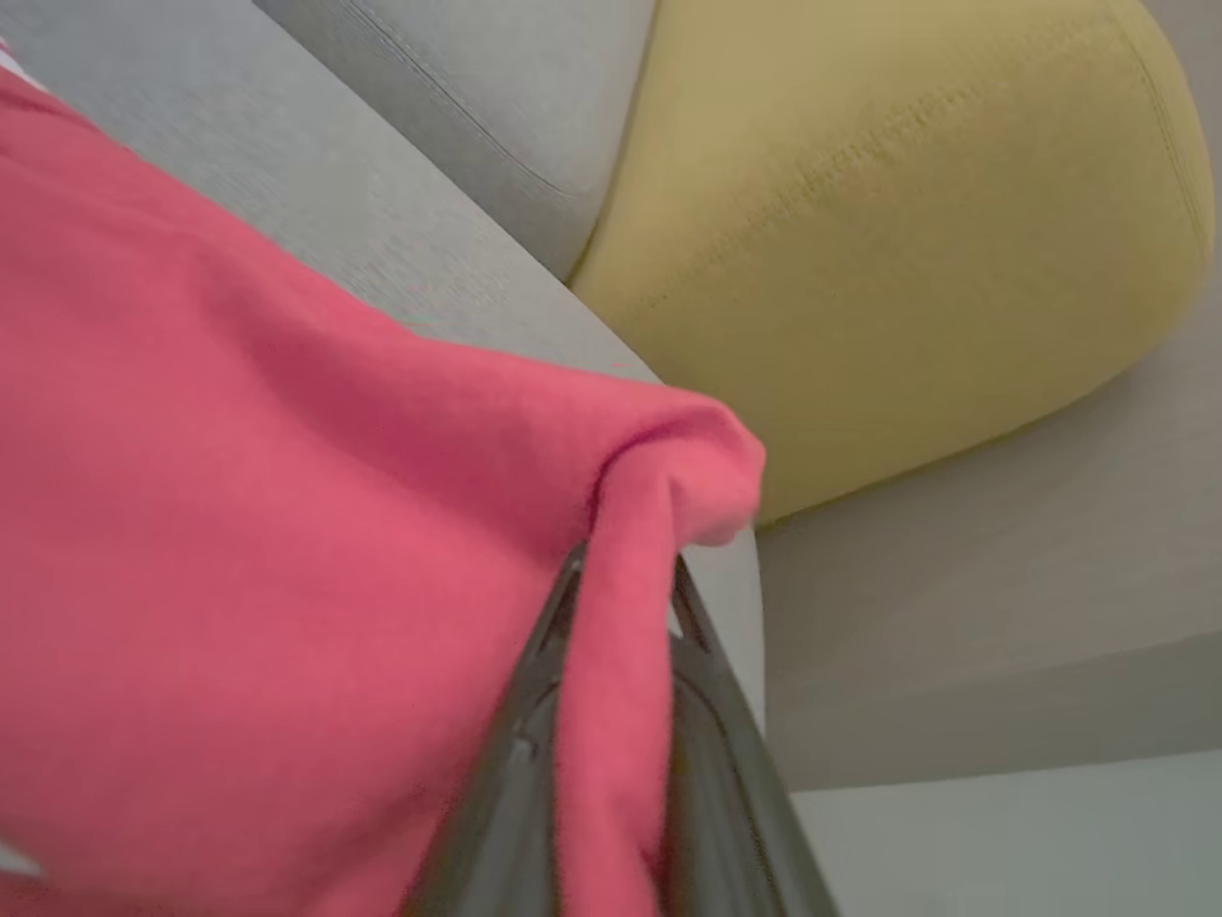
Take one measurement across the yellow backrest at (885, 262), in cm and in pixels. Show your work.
Physical size ≈ 44.8 cm
Edges: (577, 262), (1211, 262)
Apparent size = 1211 − 577 = 634 px
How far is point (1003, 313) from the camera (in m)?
0.41
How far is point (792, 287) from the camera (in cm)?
42.2
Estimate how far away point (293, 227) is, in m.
0.24
